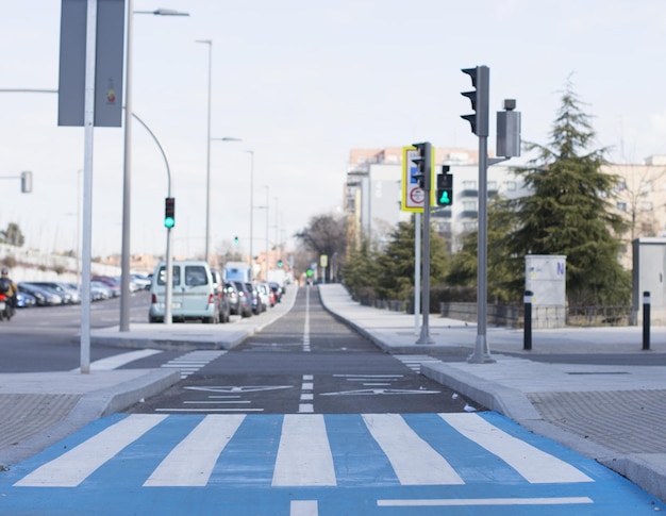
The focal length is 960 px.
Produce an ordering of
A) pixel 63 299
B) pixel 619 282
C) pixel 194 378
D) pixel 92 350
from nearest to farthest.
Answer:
pixel 194 378, pixel 92 350, pixel 619 282, pixel 63 299

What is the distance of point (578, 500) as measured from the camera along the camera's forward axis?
6008 millimetres

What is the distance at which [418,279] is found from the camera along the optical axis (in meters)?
25.7

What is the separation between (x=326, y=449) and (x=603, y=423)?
275 centimetres

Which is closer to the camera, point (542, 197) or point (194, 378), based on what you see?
point (194, 378)

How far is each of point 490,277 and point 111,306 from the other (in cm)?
3489

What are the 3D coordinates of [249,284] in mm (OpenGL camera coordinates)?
(-4638, -1477, -53344)

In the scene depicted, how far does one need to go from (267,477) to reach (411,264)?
52.4 meters

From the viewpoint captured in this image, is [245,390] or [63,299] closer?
[245,390]

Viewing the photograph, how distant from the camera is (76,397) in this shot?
10.3 m

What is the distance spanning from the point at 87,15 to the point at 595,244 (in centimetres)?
2276

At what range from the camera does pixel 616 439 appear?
800cm

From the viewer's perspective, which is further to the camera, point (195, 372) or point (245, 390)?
point (195, 372)

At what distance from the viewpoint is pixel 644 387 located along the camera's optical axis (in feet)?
36.9

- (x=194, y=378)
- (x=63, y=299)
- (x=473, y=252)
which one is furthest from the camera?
(x=63, y=299)

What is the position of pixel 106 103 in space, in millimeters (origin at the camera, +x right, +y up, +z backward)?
(-3064, 2090, -13016)

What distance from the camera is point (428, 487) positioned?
6.44 meters

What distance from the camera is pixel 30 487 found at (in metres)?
6.37

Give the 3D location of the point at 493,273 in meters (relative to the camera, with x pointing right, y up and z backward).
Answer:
(6.21, -0.62, -37.28)

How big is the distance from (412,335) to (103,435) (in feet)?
58.0

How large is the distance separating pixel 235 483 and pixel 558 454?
262cm

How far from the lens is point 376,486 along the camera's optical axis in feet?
21.2

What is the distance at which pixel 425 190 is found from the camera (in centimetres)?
2144
